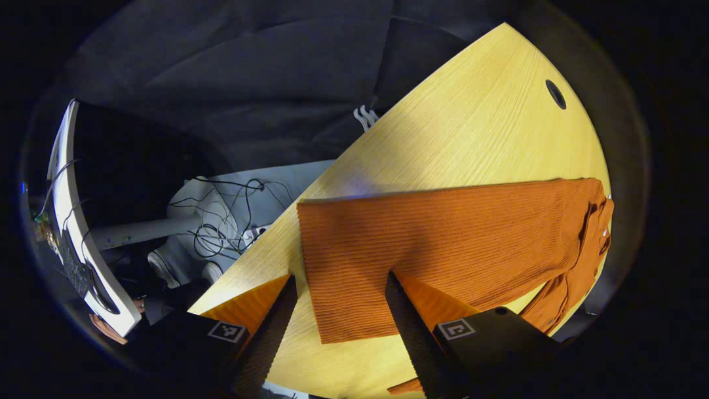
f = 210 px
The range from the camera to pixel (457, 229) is 0.143 m.
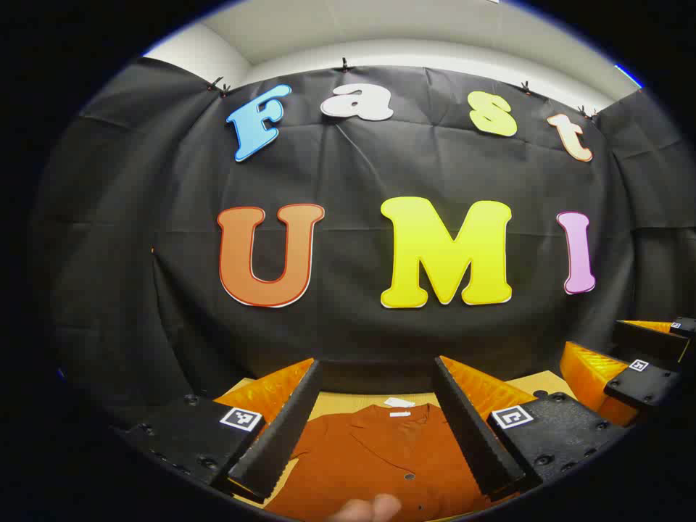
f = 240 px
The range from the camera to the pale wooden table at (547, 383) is 0.423 m.
